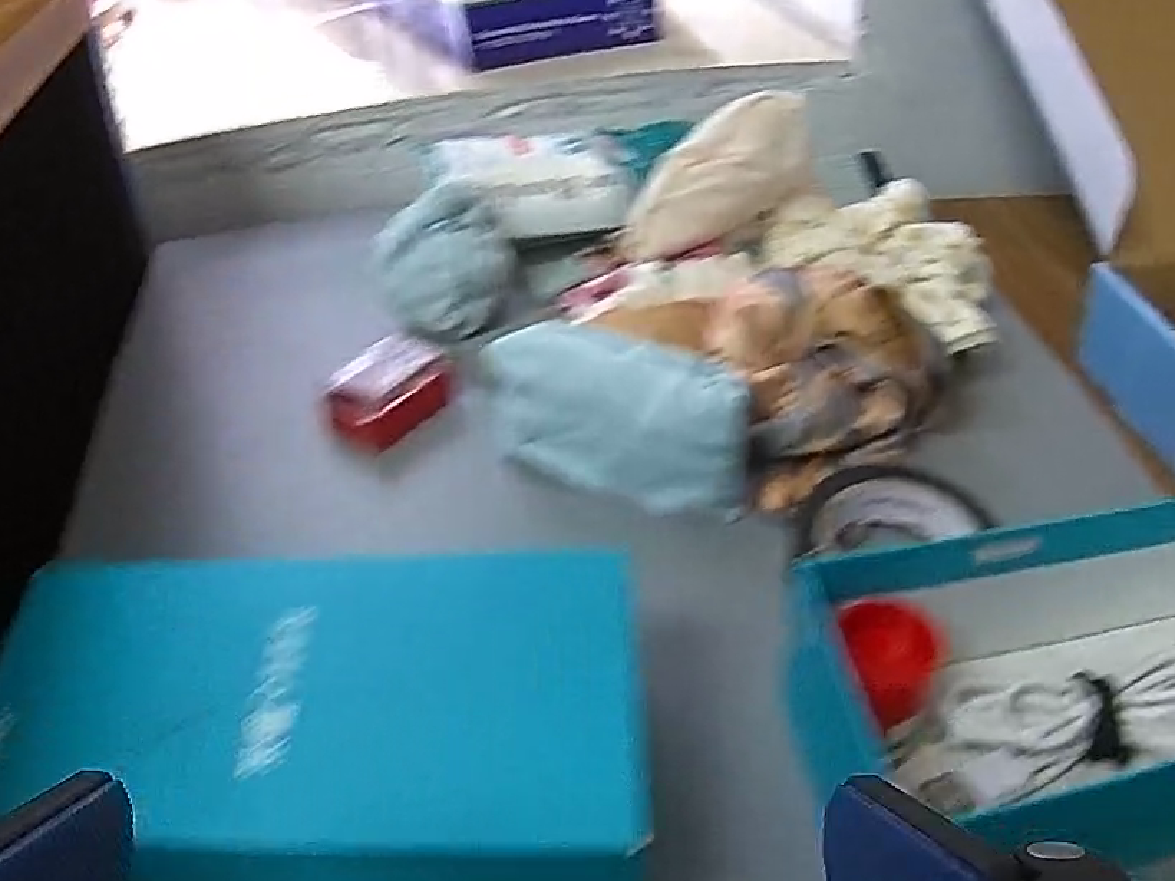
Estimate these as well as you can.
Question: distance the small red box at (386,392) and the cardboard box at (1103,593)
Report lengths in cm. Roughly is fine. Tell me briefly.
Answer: Estimated: 26 centimeters.

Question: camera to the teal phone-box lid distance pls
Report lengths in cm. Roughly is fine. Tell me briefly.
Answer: Somewhere near 23 centimeters.

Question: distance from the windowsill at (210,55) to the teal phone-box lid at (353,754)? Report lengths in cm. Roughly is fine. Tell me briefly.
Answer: 62 centimeters or so.

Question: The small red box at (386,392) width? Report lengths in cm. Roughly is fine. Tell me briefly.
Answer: Looks like 5 centimeters.

